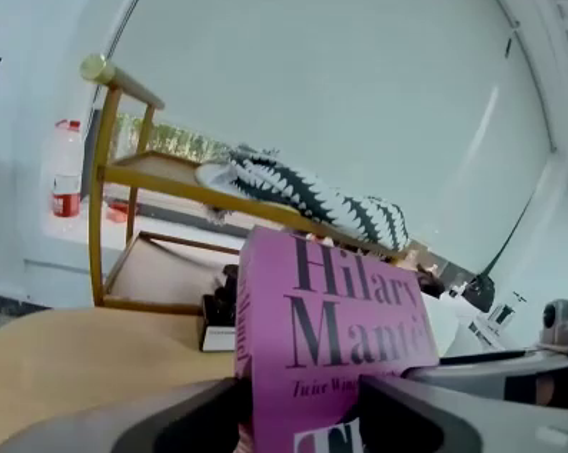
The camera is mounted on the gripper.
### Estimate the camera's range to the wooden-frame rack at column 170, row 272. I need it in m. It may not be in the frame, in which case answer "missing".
Roughly 0.475 m

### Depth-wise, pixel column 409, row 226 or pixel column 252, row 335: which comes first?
Pixel column 252, row 335

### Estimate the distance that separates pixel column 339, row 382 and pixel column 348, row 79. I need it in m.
Roughly 0.966 m

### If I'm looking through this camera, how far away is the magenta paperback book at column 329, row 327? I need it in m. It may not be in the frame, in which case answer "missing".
Roughly 0.094 m

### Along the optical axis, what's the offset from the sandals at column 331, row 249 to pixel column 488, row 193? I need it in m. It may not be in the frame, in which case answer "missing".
missing

